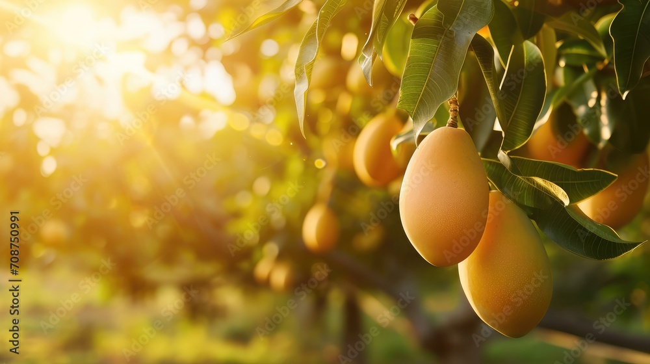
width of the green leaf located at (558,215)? I'd put it at 3.4 cm.
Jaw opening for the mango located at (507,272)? About 6.9 cm across.
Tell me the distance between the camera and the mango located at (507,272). Roughly 58.0 cm from the viewpoint.
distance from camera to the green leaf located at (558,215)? 57.5 cm.
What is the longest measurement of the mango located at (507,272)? I'd say 11.1 cm.
